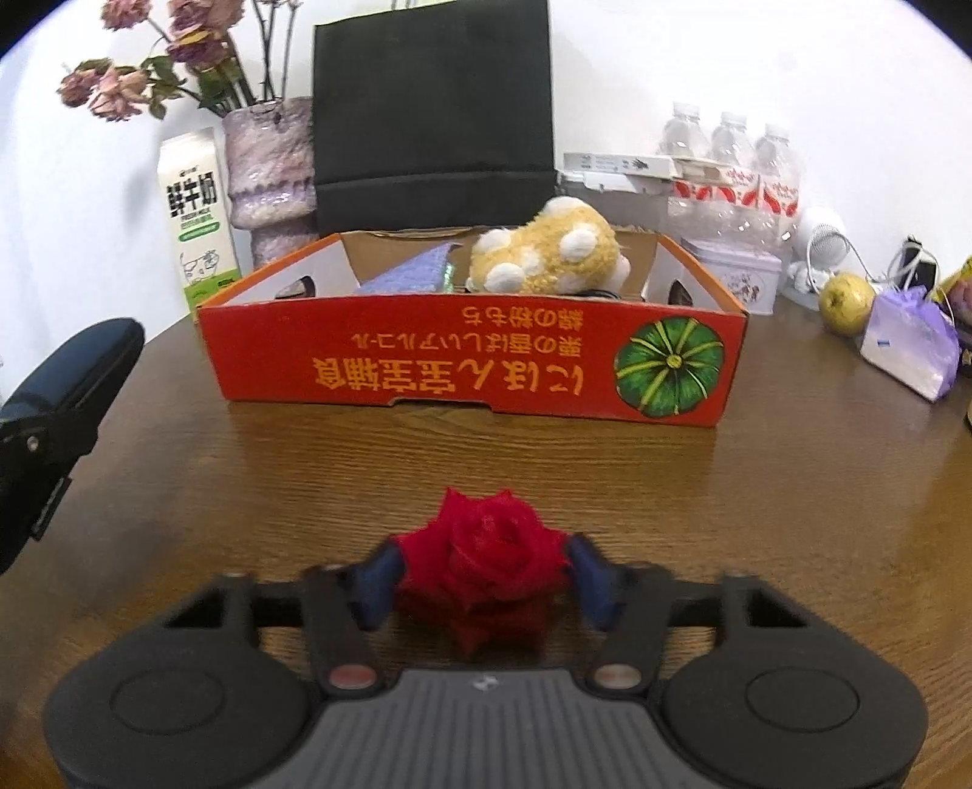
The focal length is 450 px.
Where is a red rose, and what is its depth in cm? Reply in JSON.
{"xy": [484, 571], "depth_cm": 11.8}
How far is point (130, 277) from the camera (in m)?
0.59
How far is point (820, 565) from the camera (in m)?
0.15
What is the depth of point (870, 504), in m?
0.18
